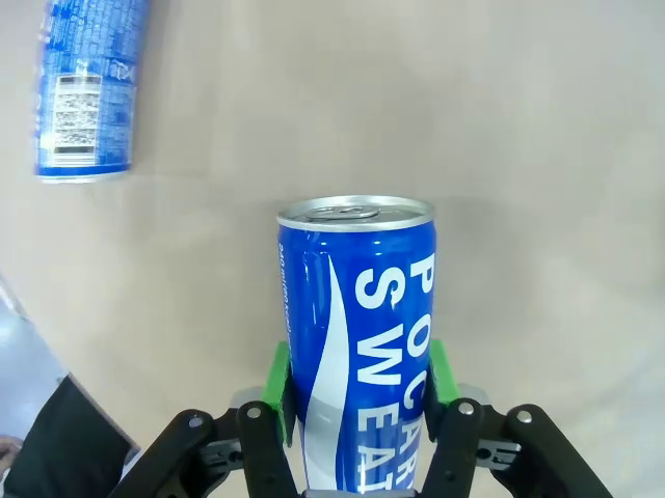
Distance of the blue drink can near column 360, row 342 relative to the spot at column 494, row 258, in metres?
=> 0.111
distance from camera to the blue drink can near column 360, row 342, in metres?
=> 0.106
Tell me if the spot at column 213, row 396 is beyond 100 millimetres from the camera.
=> Yes
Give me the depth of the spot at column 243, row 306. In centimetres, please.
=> 19.9
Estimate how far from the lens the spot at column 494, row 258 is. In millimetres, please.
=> 184
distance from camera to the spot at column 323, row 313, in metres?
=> 0.107
